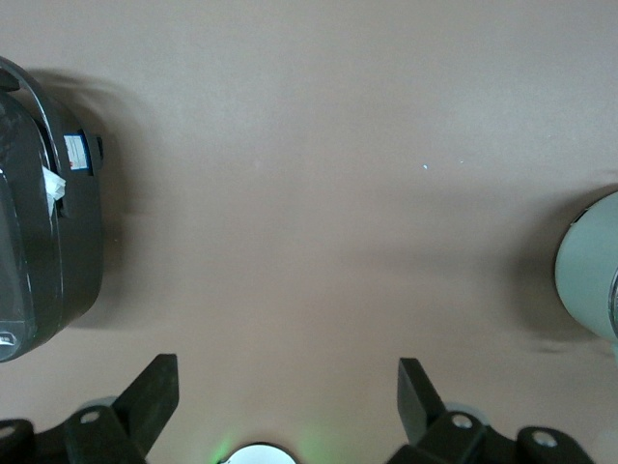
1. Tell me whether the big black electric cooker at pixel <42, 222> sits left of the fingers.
Yes
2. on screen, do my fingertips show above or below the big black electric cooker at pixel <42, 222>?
Below
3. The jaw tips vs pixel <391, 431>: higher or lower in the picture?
Higher
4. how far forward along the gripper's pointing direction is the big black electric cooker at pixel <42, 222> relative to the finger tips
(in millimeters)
278
